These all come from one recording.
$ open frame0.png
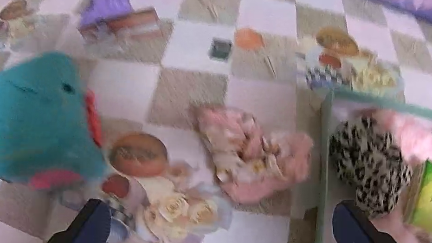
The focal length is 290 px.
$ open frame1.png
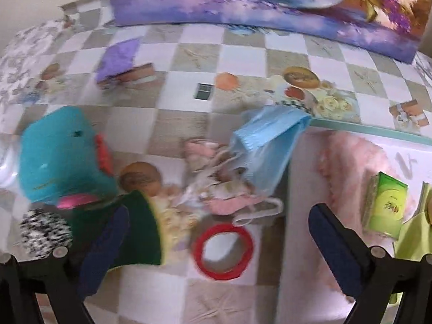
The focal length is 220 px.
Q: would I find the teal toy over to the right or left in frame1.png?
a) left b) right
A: a
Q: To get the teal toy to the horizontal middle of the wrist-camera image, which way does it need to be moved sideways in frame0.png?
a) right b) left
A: a
